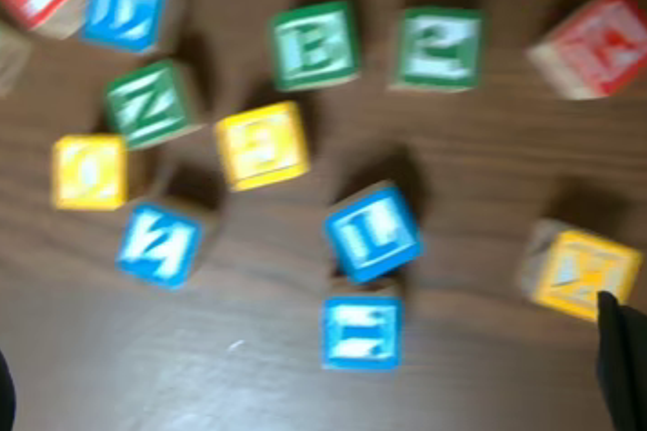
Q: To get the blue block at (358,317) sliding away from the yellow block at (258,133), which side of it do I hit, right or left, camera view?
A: left
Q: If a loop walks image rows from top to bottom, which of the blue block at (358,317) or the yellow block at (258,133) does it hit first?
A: the yellow block
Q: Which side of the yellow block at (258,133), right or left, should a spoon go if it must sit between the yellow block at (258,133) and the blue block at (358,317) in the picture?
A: right
